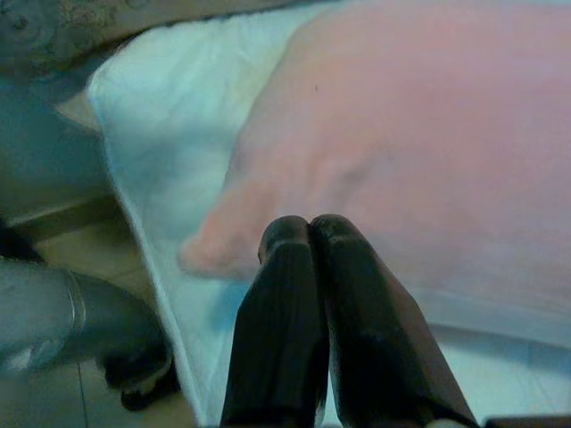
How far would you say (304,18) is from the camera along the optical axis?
41.9 cm

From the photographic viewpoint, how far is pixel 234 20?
41.9 centimetres

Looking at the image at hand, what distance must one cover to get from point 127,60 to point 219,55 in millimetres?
100

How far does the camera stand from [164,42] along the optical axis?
394mm

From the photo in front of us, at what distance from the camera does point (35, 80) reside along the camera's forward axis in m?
0.410

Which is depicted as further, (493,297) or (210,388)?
(210,388)

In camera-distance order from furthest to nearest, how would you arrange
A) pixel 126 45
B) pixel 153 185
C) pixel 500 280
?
pixel 126 45, pixel 153 185, pixel 500 280

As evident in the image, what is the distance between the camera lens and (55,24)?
1.211 feet

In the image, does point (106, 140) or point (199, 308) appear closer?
point (199, 308)

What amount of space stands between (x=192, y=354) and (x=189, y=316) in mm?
27

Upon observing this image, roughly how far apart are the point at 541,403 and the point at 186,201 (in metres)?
0.277

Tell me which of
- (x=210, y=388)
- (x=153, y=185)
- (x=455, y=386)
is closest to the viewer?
(x=455, y=386)

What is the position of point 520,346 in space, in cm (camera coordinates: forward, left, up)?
(21.1, -13.7, -7.6)

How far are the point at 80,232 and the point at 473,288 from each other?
3.200 ft

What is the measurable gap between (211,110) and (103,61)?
0.542 ft

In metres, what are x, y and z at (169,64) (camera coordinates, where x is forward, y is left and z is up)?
(0.380, 0.119, 0.158)

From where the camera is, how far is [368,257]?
0.073m

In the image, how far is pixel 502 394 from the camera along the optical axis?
8.27 inches

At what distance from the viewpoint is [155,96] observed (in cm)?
36.6

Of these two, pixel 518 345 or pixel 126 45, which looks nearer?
pixel 518 345

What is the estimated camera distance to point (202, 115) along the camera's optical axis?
345mm

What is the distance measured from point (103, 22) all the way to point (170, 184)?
0.204 m

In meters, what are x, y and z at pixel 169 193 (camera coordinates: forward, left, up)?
(0.323, 0.101, 0.019)
